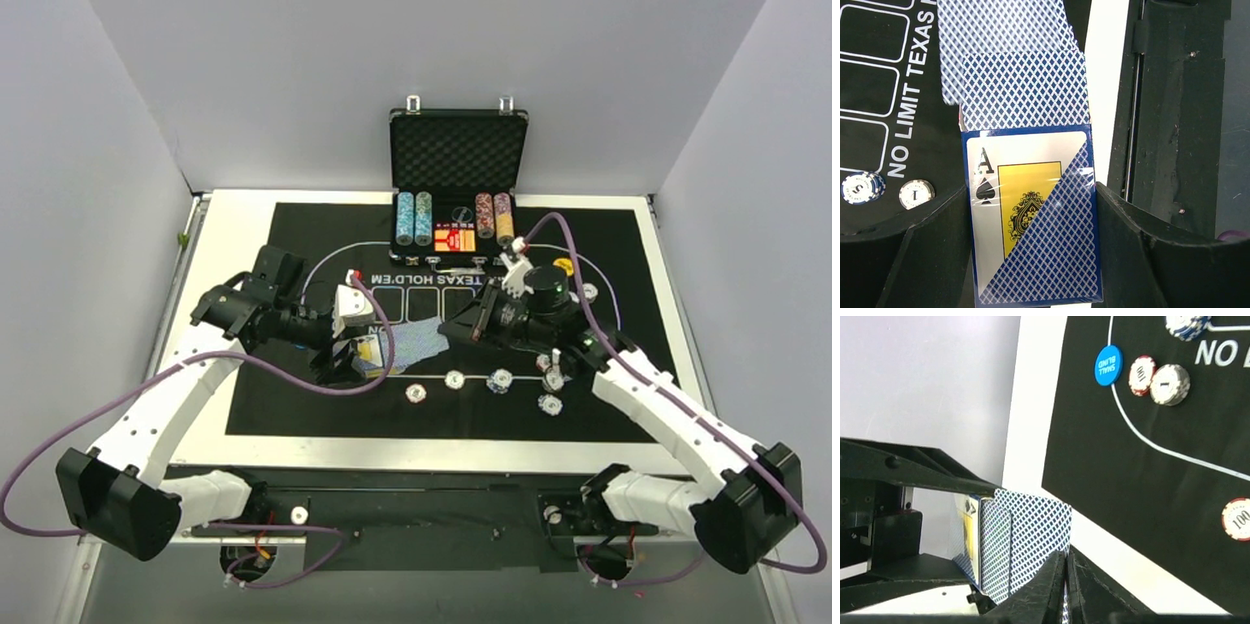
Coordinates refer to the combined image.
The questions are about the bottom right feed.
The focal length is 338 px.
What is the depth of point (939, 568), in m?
0.269
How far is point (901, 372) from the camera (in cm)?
60.3
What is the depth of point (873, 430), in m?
0.612
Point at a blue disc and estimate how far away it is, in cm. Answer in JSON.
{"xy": [1107, 366], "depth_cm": 44.3}
